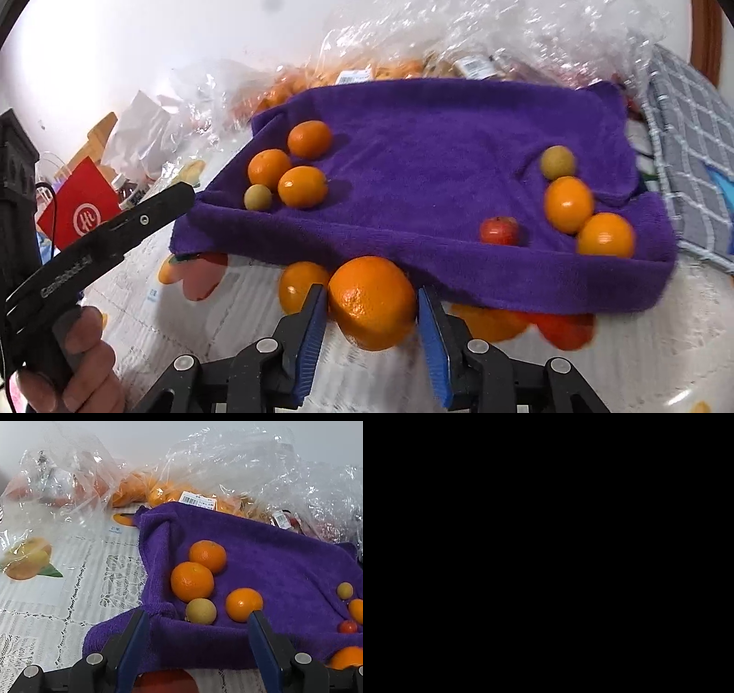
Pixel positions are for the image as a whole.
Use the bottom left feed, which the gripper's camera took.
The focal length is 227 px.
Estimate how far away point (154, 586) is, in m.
0.17
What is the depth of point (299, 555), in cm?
34.9
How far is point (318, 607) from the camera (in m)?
0.26
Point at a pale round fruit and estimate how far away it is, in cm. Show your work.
Location: (200, 612)
Opposite edges: (185, 609), (216, 613)
Size in the image = sqrt((216 - 185)^2 + (613 - 609)^2) = 31 px
Real size ≈ 2.6 cm
Depth = focal length * real size / size in the image = 227 * 2.6 / 31 = 19.0 cm
